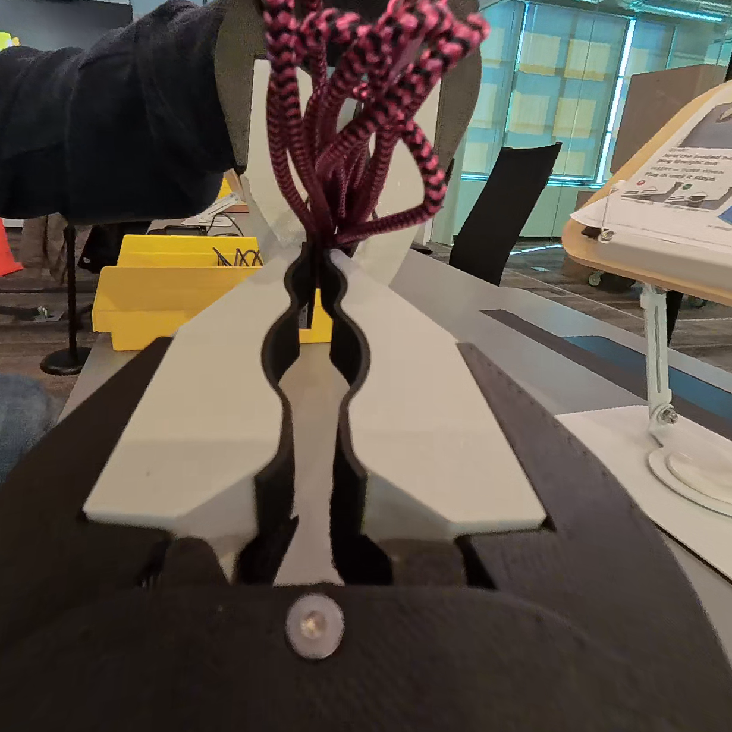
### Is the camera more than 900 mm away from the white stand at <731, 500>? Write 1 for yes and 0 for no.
0

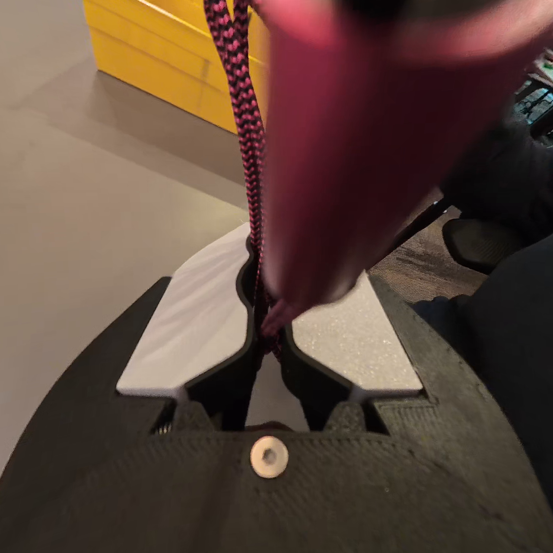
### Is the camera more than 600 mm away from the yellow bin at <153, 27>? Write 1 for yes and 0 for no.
0

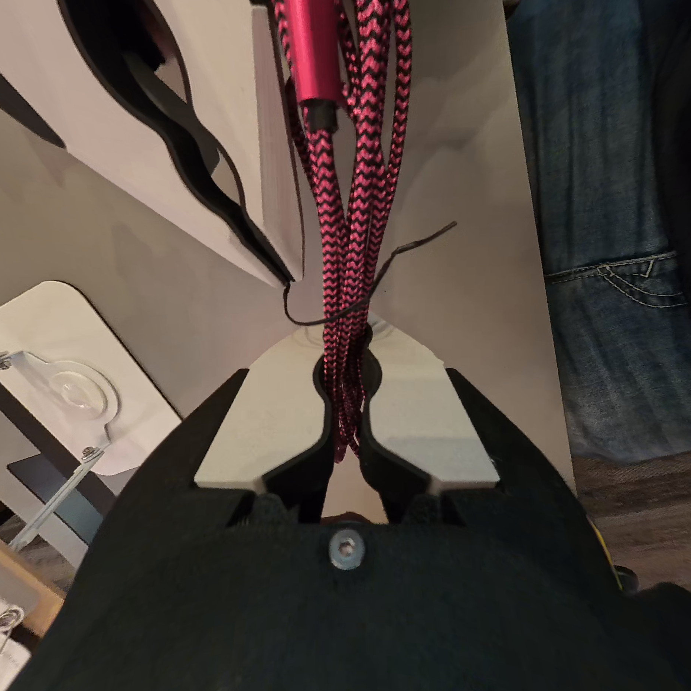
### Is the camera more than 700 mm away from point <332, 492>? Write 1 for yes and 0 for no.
0

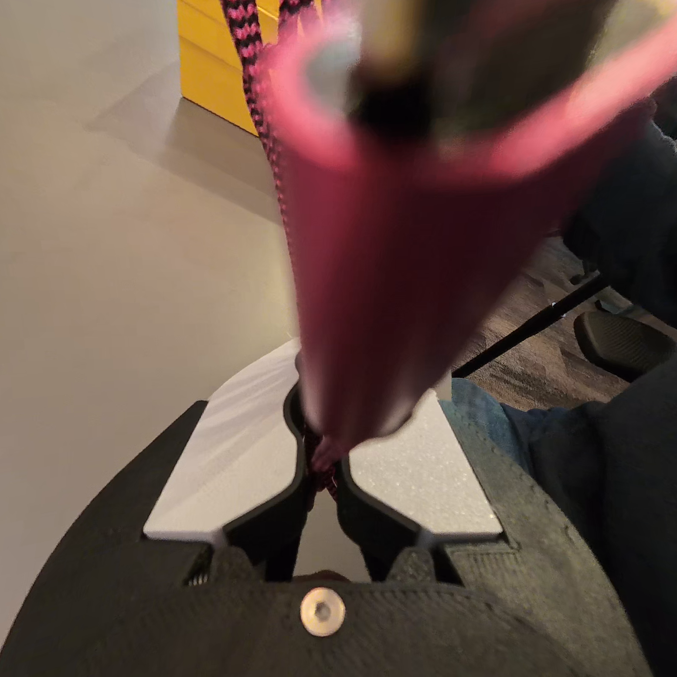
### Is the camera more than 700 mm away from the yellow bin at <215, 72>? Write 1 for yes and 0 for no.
0

